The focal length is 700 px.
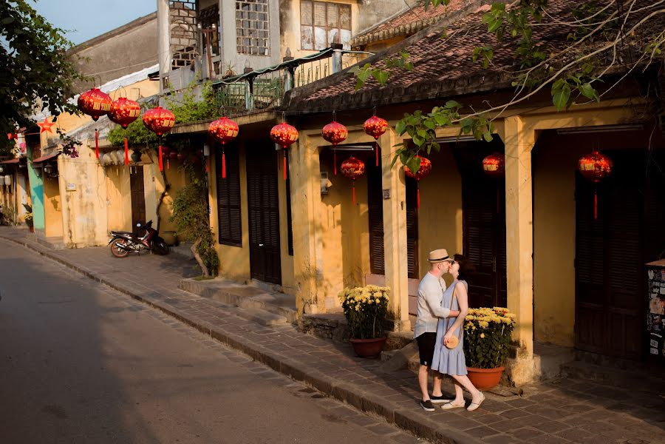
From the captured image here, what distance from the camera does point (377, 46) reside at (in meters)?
15.9

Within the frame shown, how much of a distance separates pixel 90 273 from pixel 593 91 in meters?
16.0

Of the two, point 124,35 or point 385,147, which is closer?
point 385,147

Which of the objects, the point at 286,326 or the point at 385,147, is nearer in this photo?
the point at 385,147

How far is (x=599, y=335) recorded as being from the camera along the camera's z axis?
8.88 m

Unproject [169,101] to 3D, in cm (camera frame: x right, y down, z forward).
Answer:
(-389, -289, 1662)

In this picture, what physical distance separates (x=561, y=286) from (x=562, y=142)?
6.28ft

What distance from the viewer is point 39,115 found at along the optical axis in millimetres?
30719

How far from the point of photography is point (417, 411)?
24.7ft

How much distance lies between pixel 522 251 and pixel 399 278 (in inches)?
91.9

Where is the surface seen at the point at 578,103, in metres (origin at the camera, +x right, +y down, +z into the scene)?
(2.62, -1.26, 7.42)

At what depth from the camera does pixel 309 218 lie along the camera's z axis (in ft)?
38.1

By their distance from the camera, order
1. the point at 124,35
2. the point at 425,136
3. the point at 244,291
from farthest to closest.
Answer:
the point at 124,35
the point at 244,291
the point at 425,136

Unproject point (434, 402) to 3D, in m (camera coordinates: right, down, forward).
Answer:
(1.12, 1.98, 7.65)

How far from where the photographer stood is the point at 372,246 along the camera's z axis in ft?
42.4

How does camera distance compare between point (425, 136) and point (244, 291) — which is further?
point (244, 291)

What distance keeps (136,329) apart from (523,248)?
753 centimetres

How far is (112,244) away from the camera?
22.3m

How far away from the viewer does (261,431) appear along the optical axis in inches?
293

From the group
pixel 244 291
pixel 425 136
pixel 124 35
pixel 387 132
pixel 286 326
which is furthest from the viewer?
pixel 124 35

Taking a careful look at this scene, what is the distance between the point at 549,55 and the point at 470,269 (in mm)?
3916

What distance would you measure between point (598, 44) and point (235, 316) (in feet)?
27.3

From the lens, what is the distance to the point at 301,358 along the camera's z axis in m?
10.0
